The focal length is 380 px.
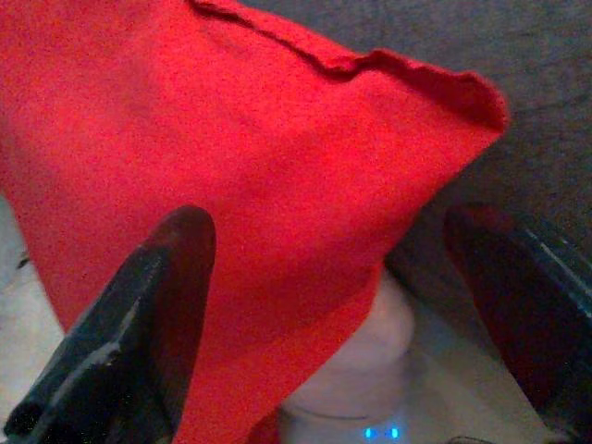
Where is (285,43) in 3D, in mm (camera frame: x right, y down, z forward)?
(-3, -62, 133)

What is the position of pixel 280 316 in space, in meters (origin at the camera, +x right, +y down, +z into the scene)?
(-0.005, 0.038, 0.144)

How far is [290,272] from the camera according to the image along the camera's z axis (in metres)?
0.128

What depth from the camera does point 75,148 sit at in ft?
0.505

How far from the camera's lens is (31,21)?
0.553ft

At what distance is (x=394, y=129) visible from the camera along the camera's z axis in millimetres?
115

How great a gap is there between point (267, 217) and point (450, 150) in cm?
6.0

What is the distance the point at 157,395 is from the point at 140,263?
2.3cm

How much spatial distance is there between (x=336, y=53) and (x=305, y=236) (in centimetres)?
6.1

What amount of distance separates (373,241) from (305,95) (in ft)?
0.174

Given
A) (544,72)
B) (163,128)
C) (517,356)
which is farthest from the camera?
(163,128)

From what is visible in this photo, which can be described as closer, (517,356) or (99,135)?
(517,356)

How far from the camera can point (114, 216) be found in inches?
5.57

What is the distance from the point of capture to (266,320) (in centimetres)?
14.3

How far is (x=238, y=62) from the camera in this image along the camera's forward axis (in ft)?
0.448

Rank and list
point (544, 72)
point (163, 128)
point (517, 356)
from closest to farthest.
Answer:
point (517, 356), point (544, 72), point (163, 128)

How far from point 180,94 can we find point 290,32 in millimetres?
46

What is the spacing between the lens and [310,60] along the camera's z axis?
0.422ft

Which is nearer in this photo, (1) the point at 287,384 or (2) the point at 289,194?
(2) the point at 289,194

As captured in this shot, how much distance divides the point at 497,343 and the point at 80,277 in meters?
0.156

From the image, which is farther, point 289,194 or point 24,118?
point 24,118

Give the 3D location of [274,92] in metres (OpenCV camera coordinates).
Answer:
(-0.007, -0.043, 0.127)

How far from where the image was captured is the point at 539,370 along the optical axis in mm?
71
